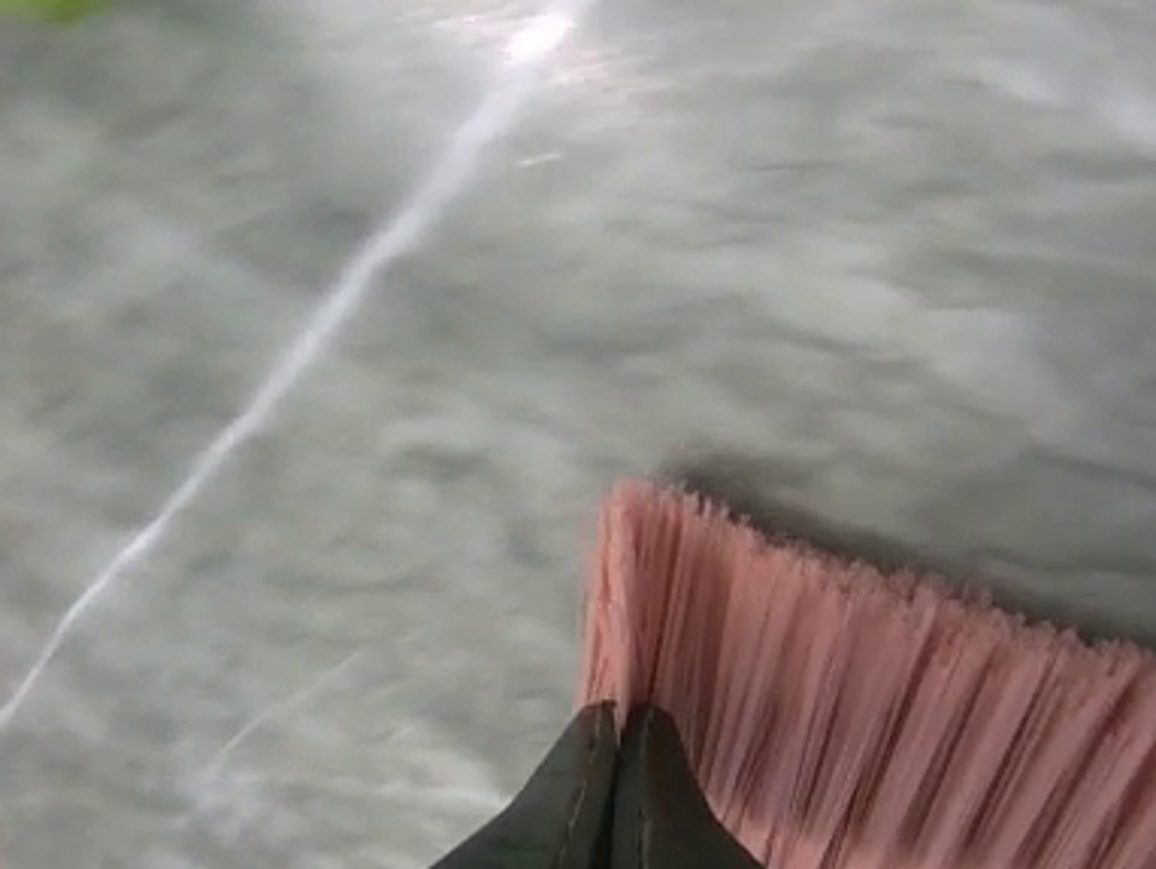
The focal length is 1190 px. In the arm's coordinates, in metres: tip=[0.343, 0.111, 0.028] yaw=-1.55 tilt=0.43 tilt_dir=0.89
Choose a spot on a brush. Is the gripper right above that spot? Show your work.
Brush: at (951, 770)
Going straight down, the gripper lands at: (650, 693)
Gap right in the picture ≈ 0.040 m
Gap up in the picture ≈ -0.002 m
Picture right, in the arm's axes = (cos(yaw), sin(yaw)) = (cos(-1.55), sin(-1.55)) = (0.021, -1.000)
Picture up, in the arm's axes = (-sin(yaw), cos(yaw)) = (1.000, 0.021)
Move = gap right × picture right + gap up × picture up = 0.040 × (0.021, -1.000) + (-0.002) × (1.000, 0.021) = (-0.001, -0.040) m
Goal = tip + move = (0.343, 0.111) + (-0.001, -0.040) = (0.342, 0.071) m
Distance to move = √((-0.001)² + (-0.040)²) = 0.040 m
Lined up (within 0.02 m)? 0.040 ≥ 0.02, so no
